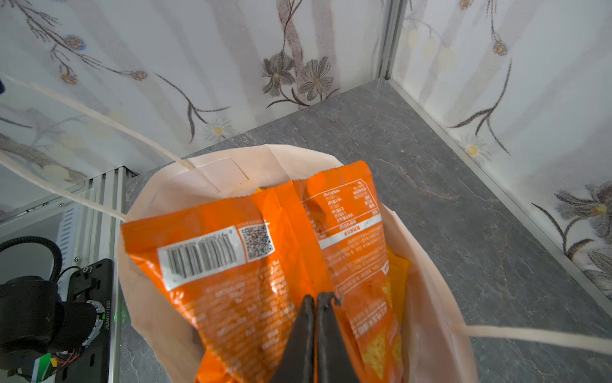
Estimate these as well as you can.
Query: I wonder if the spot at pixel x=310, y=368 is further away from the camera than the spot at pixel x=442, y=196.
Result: No
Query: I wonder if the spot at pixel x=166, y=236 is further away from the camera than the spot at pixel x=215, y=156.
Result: No
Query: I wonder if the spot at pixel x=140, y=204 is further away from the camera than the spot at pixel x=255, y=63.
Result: No
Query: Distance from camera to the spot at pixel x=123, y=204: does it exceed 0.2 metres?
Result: Yes
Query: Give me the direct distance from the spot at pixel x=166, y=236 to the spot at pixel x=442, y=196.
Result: 0.458 metres
